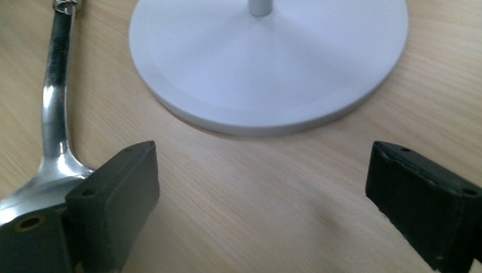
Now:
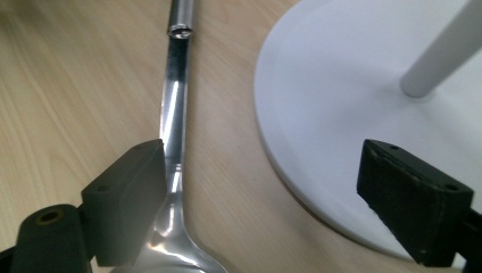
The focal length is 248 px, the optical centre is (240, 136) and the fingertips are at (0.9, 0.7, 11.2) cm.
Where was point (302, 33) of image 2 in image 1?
out of view
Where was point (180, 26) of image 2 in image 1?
[64, 0]
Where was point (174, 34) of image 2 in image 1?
[60, 9]
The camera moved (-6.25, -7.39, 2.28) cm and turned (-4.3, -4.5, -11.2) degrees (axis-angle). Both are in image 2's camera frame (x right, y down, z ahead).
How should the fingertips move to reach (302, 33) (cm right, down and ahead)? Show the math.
Match in image 1: out of view, so can't triangulate
Depth by eye ~ 18.3 cm
Right of the camera = (x - centre x) * depth / focal length = (302 - 240) * 18.3 / 248 = 4.6 cm
Down from the camera = (y - centre y) * depth / focal length = (33 - 136) * 18.3 / 248 = -7.6 cm
Offset = (right, down, depth) - fingertips = (4.6, -7.6, 18.3) - (0.9, 0.7, 11.2) = (3.7, -8.3, 7.1) cm
Would closing now pinch that exact spot? no
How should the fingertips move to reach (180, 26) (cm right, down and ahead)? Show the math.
Match in image 1: (64, 0)
Lens distortion: small
Without the rotation = (64, 0) rotated by (4.3, 4.5, 11.2) degrees = (115, -48)
Parallax in y = -48 - 26 = -74 px
Pixels from centre = -48 - 136 = -184 px
Depth = (focal length * move down - pixels from centre * move ahead) / parallax = (248 * (-7.39) - (-184) * 2.28) / (-74) = (-1832.72 - (-419.52)) / (-74) = -1413.2 / (-74) = 19.1 cm
Right of the camera = (x - centre x) * depth / focal length = (180 - 240) * 19.1 / 248 = -4.6 cm
Down from the camera = (y - centre y) * depth / focal length = (26 - 136) * 19.1 / 248 = -8.5 cm
Offset = (right, down, depth) - fingertips = (-4.6, -8.5, 19.1) - (0.9, 0.7, 11.2) = (-5.5, -9.2, 7.9) cm
Would closing now pinch that exact spot? no
